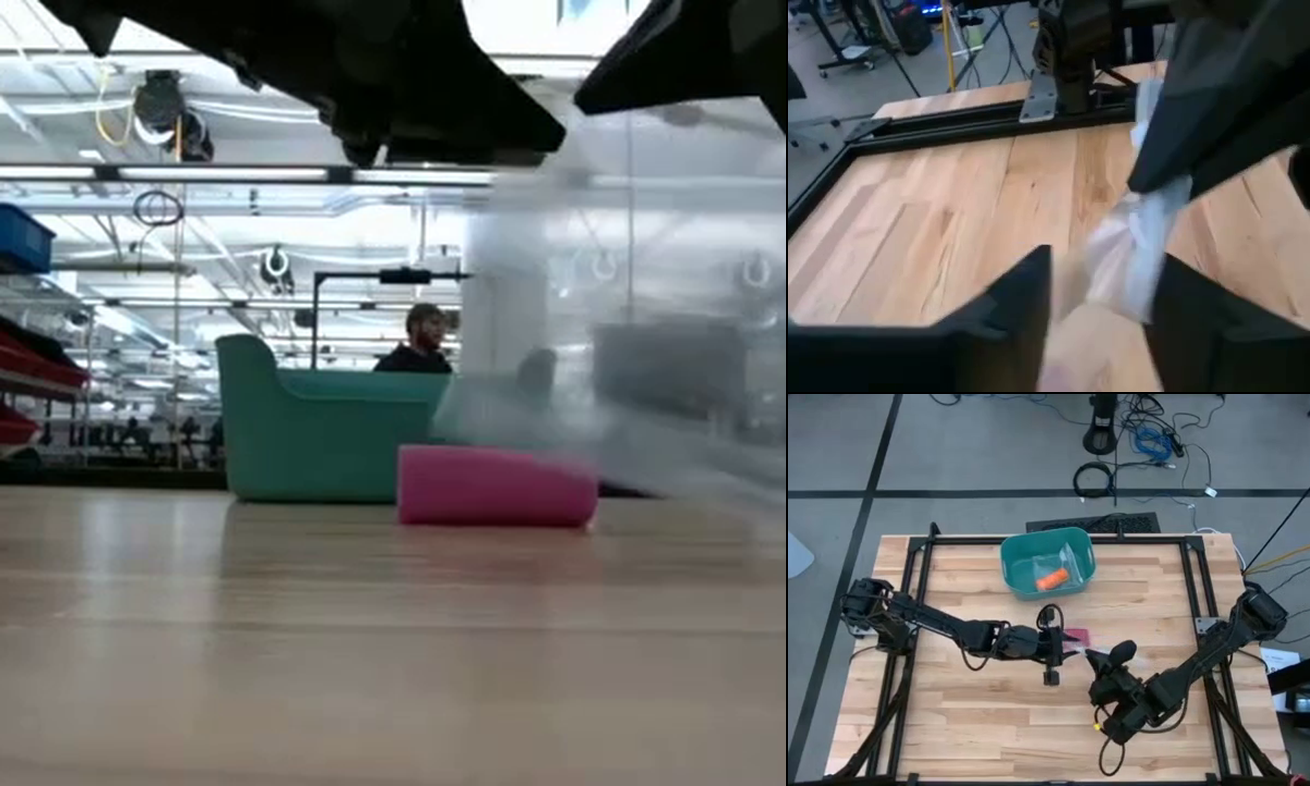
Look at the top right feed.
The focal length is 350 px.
What is the distance between the camera and the bandage seen at 1131,245 (centimetres)? Digits only.
Answer:
9.5
What's the range from the camera to the spot at 921,92 (centimetres)? Digits only.
Answer:
311.3
Compare the depth of the spot at 1040,317 and the spot at 836,256. Which is farther?
Answer:
spot at 836,256
How much more distant than the spot at 1299,139 is the spot at 834,303 (centimetres)? Digits only.
Answer:
25.2
The spot at 830,354 — depth (centimetres)? Digits only.
Answer:
3.5
distance camera the spot at 1154,297
[centimetres] Digits only.
Answer:
8.7
Now find how far the bandage seen at 1131,245 is from the spot at 921,92. [centimetres] Digits only.
Answer:
335.2
